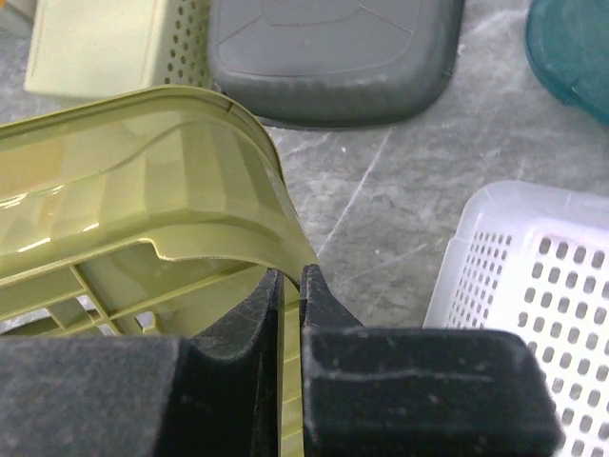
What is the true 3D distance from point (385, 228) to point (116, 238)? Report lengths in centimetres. Estimated: 26.5 cm.
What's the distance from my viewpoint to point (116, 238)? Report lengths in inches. Depth: 5.6 in.
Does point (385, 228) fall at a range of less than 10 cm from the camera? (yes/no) no
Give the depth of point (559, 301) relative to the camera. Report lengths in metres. Approximately 0.224 m.
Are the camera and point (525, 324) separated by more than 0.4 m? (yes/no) no
